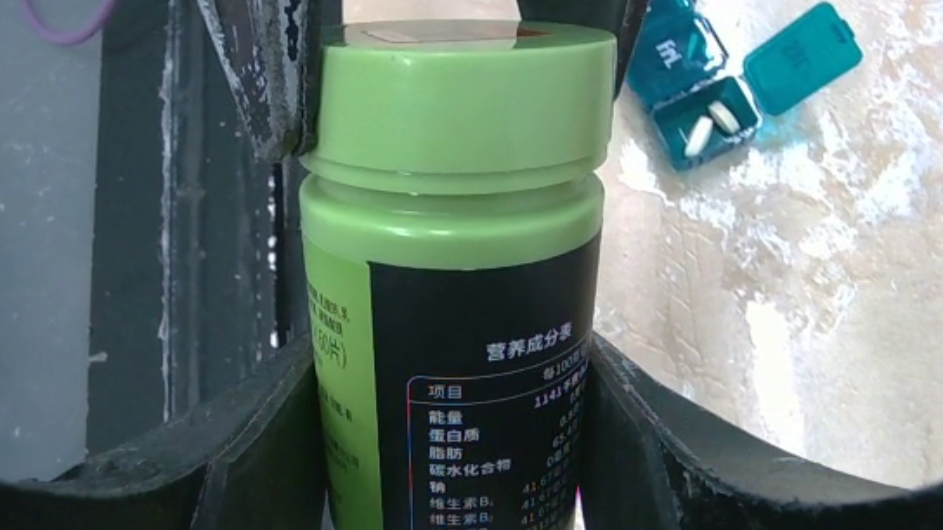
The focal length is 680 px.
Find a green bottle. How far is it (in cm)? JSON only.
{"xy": [453, 189], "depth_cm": 9.1}
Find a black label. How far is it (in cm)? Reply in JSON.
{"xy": [479, 349], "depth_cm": 9.9}
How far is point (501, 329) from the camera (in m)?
0.10
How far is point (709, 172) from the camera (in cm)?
29.5
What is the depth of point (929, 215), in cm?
26.8
